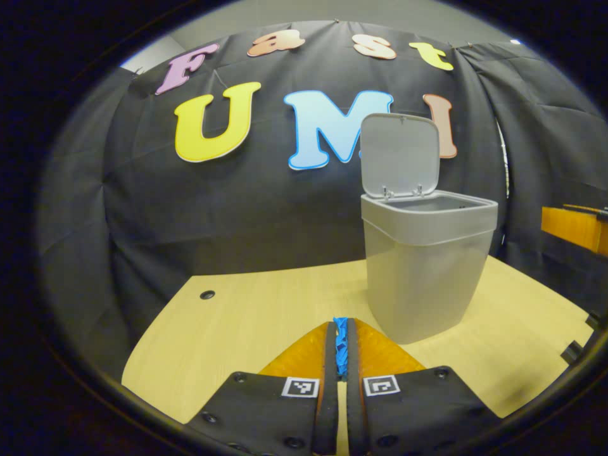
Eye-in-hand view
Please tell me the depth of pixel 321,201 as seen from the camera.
around 68.1 centimeters
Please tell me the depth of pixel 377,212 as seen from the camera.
around 31.5 centimeters
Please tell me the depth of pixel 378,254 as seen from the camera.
around 34.2 centimeters
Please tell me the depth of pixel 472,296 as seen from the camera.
around 27.7 centimeters
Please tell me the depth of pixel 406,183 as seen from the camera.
around 43.2 centimeters
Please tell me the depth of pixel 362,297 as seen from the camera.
around 49.4 centimeters
